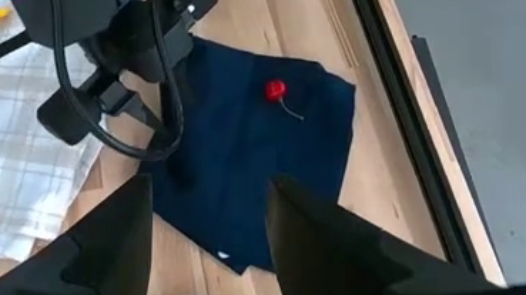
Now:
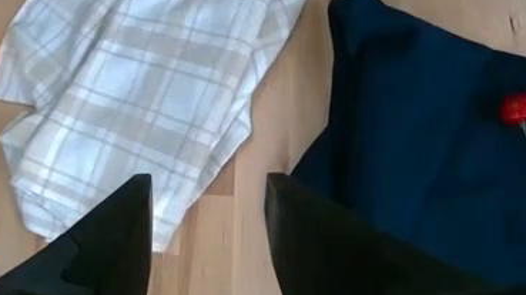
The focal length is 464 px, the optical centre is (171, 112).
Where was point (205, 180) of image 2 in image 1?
[79, 179]
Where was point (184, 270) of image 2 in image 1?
hidden
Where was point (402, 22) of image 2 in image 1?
[196, 43]
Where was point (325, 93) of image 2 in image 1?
[157, 101]
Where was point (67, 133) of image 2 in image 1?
out of view
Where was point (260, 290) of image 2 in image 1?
hidden
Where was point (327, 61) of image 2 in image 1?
hidden
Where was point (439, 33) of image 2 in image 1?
[221, 48]
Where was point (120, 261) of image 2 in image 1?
on the gripper
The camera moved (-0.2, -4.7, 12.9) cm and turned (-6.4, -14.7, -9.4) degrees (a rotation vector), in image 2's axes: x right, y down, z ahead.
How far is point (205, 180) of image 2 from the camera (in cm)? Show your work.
In image 1: (79, 179)
Lens distortion: small
With the camera's turn undone = (79, 179) rotated by (6.4, 14.7, 9.4) degrees = (194, 120)
Shift in y = 120 - 180 = -60 px
Pixels from centre = 120 - 112 = 8 px
Depth = (focal length * move down - pixels from centre * move ahead) / shift = (464 * (-4.7) - 8 * 12.9) / (-60) = (-2180.8 - 103.2) / (-60) = -2284 / (-60) = 38.1 cm
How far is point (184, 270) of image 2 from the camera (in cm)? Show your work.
In image 1: hidden, so can't triangulate
Depth: about 37.6 cm
